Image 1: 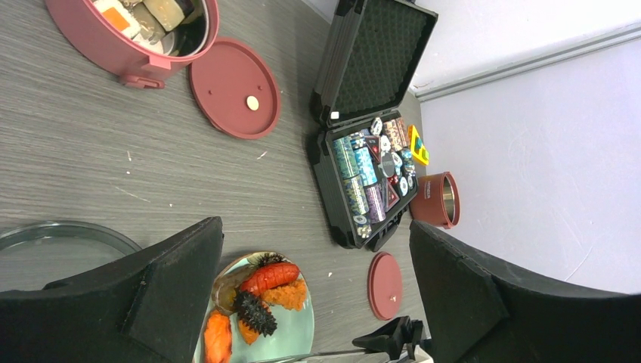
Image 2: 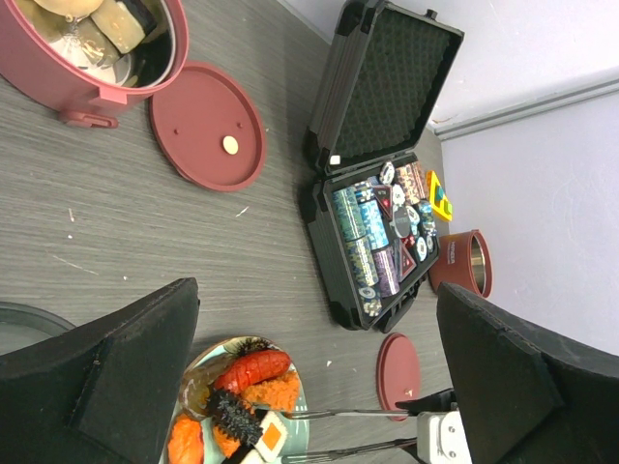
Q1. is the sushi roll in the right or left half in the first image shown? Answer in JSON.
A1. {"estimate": "left"}

